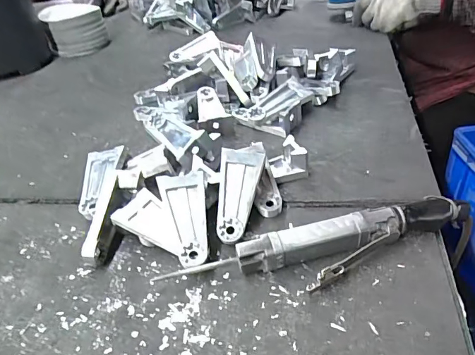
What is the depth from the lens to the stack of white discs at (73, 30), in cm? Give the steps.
Edge pixels: (39, 21), (105, 21)
Actual size across the line of sight ≈ 13.7 cm
Size in the image = 105 - 39 = 66 px
Focal length ≈ 410 px
Distance = focal length * actual size / size in the image = 410 * 13.7 / 66 = 85.1 cm
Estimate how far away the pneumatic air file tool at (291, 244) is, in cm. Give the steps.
Edge pixels: (150, 282), (471, 228)
Actual size across the line of sight ≈ 28.3 cm
Size in the image = sqrt((471 - 150)^2 + (282 - 228)^2) = 326 px
Distance = focal length * actual size / size in the image = 410 * 28.3 / 326 = 35.6 cm
